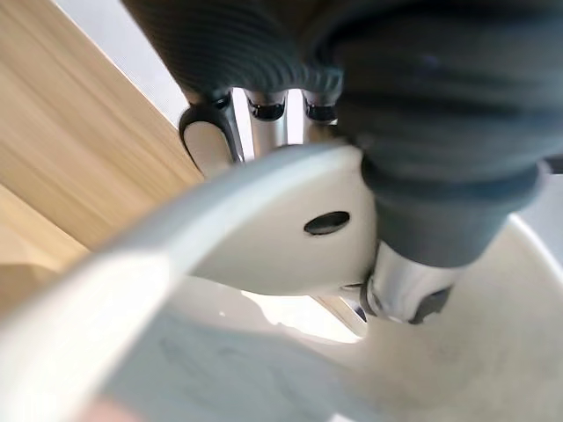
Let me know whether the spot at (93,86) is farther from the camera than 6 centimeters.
Yes.
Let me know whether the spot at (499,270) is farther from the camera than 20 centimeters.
No.
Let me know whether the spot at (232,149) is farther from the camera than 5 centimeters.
Yes.
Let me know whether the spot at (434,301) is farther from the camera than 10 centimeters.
No.
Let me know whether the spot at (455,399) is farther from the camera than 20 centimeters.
No.
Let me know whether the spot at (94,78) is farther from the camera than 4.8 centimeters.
Yes.
